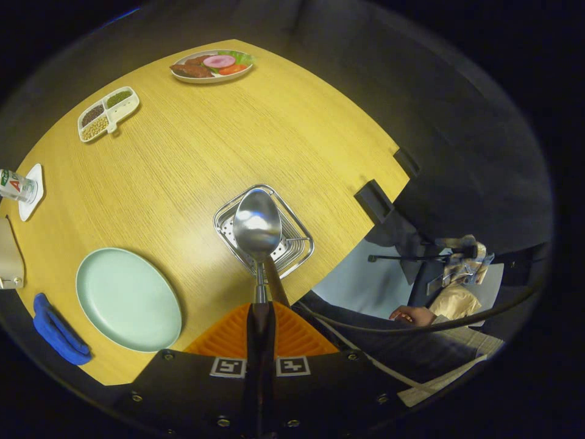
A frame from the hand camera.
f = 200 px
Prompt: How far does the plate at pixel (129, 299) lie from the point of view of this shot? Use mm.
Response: 185

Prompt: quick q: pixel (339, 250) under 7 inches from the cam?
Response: No

